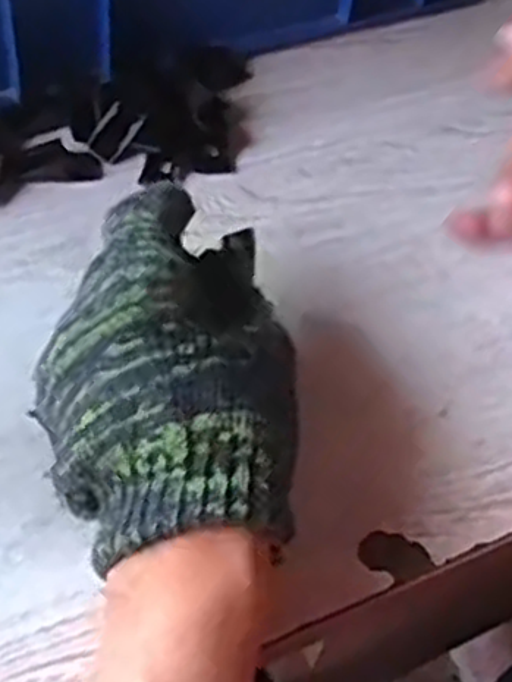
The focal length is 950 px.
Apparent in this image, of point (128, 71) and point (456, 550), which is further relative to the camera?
point (128, 71)

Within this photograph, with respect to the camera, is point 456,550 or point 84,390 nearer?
point 84,390

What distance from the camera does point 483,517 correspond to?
39.5 centimetres

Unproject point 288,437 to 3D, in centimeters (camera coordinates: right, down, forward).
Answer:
(1.1, 3.3, 33.6)

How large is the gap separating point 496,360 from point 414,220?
0.081 metres

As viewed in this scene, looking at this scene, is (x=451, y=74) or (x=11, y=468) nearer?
(x=11, y=468)

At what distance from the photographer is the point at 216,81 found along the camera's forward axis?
505 mm

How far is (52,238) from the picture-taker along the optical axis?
1.470 ft

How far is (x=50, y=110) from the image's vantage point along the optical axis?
48.6 cm

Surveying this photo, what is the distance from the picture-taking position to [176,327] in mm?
325

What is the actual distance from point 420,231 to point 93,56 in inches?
7.54

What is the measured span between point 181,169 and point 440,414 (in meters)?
0.174

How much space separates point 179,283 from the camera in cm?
33.3

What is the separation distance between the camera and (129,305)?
323 mm

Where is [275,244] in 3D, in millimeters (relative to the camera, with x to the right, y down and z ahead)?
(9, -47, 458)

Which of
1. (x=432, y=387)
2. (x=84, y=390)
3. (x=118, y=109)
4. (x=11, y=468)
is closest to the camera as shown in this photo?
(x=84, y=390)

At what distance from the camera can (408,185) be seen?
19.15 inches

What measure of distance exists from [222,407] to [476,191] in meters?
0.222

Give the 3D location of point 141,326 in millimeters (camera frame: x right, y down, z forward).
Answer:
(-39, -5, 323)

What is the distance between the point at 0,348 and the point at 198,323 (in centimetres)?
12.4

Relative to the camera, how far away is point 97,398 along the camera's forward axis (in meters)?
0.332

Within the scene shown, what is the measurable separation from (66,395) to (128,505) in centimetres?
4.7

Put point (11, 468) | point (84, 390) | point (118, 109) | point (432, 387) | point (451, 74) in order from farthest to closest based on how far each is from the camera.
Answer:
point (451, 74)
point (118, 109)
point (432, 387)
point (11, 468)
point (84, 390)
